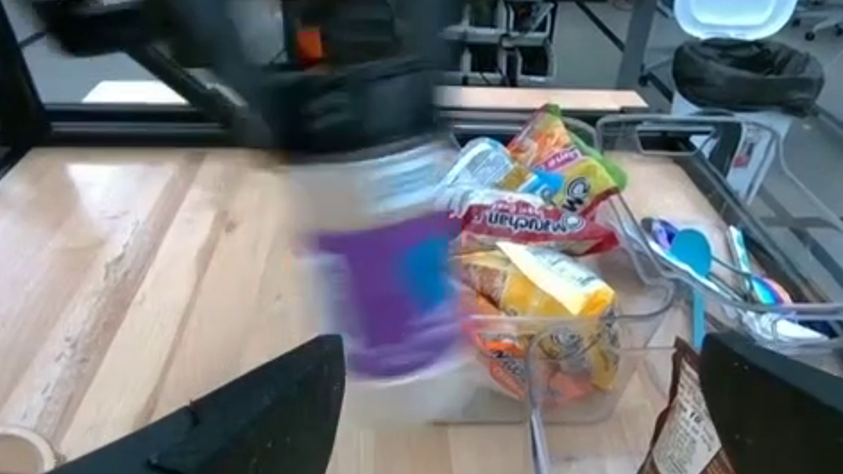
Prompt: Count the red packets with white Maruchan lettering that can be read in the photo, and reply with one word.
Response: One

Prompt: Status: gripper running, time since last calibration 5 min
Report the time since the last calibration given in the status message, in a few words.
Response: 5 min

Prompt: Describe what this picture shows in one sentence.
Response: A blurry dark robot arm or gripper is in front of a white and purple object over a wooden table, beside clear plastic bins holding colorful snack or noodle packets and utensils.

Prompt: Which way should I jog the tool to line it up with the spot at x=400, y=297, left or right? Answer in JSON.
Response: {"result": "left"}

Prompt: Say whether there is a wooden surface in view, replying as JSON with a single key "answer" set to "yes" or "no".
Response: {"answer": "yes"}

